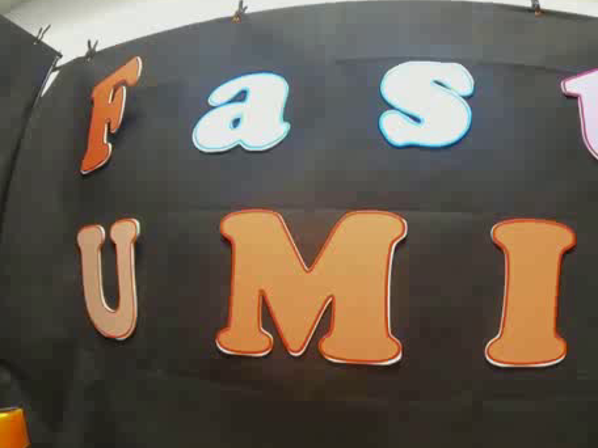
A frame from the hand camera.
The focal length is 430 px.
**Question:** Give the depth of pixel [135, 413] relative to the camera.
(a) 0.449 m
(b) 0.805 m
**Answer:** (b)

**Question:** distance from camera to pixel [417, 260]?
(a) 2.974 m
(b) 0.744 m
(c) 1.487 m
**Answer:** (b)

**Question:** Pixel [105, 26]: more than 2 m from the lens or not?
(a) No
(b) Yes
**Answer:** (a)

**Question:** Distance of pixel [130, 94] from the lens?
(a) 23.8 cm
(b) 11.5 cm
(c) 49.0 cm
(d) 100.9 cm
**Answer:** (d)

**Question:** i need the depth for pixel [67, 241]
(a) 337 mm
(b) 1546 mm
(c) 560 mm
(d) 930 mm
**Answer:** (d)

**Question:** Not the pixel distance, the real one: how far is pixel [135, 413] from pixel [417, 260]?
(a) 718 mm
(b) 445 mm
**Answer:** (a)

